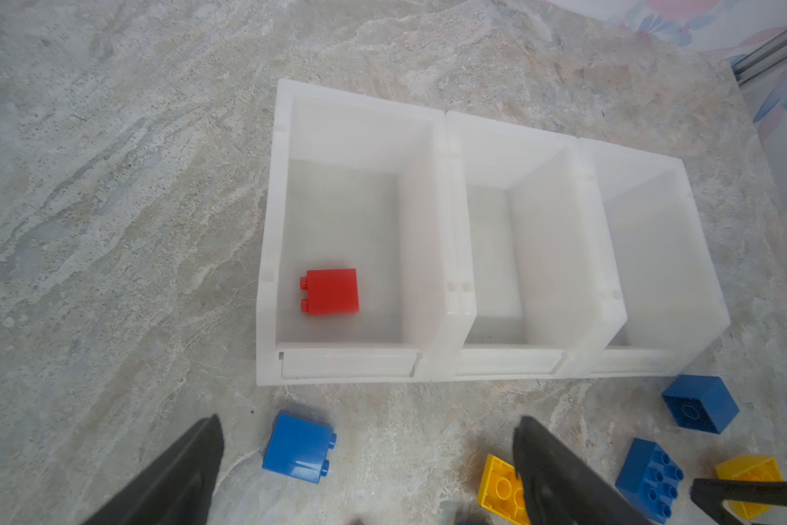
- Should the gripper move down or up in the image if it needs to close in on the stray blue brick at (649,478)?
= down
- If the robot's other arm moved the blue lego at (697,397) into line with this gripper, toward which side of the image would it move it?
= left
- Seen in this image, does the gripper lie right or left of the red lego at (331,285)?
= right
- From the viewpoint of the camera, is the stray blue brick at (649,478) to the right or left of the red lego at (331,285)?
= right
